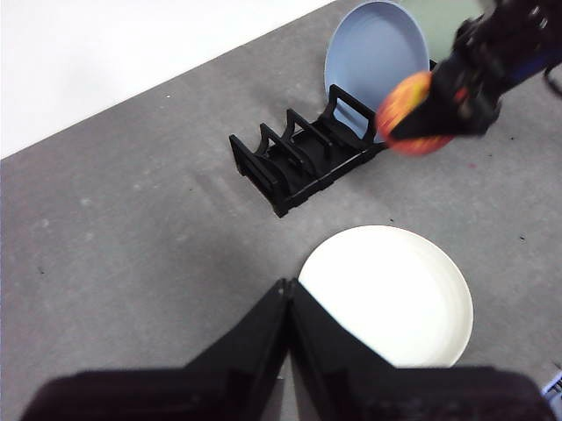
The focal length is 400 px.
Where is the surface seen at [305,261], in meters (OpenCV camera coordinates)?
(0.024, 0.068, 0.538)

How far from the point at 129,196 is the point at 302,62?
430mm

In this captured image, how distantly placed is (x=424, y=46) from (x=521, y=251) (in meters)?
0.290

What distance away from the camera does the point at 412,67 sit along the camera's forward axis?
0.554m

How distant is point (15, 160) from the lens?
2.352 ft

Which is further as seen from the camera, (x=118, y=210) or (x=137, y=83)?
(x=137, y=83)

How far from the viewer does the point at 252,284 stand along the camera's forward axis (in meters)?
0.526

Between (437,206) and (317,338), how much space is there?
523mm

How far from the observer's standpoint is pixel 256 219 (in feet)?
1.926

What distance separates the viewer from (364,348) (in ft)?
0.281

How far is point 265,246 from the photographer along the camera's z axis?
0.559 meters

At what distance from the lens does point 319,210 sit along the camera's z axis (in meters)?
0.586

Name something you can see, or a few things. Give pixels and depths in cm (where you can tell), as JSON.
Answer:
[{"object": "plate", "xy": [386, 295], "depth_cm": 49.1}, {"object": "apple", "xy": [406, 108], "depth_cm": 38.6}, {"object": "rack", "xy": [302, 159]}]

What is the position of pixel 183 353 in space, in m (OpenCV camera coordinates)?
(-0.124, 0.170, 0.480)

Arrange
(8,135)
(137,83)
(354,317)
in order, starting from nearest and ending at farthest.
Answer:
(354,317) < (8,135) < (137,83)

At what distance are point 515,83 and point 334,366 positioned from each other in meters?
0.335

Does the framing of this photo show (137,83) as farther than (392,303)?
Yes

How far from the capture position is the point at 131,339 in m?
0.495
